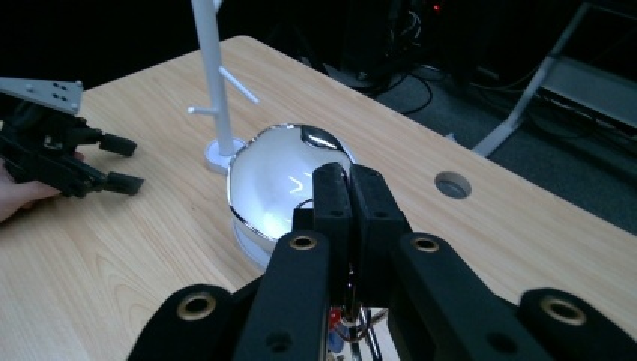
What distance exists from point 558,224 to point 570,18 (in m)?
1.54

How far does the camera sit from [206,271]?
1.114 feet

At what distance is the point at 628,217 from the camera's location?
128.5cm

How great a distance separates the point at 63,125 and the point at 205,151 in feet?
0.51

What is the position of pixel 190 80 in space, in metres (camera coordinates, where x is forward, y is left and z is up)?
(0.580, 0.228, 0.178)

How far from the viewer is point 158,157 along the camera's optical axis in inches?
17.66

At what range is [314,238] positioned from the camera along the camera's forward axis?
0.246 ft

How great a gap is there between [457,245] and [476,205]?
0.07 m

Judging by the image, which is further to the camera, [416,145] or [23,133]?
[416,145]

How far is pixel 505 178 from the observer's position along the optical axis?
1.499 feet

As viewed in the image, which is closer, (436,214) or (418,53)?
(436,214)

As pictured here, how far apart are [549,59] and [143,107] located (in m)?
1.51

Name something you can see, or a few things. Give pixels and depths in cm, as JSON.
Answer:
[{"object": "hooked stand", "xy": [214, 91], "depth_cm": 36.6}]

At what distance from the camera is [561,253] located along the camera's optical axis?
1.241 ft

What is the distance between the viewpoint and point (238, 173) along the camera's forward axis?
33.8 cm

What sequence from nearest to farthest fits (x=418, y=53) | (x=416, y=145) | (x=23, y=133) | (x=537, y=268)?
(x=23, y=133), (x=537, y=268), (x=416, y=145), (x=418, y=53)

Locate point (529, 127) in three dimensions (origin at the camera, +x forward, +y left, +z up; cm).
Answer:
(162.4, -106.0, 26.6)

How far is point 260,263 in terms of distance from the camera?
33.4 cm
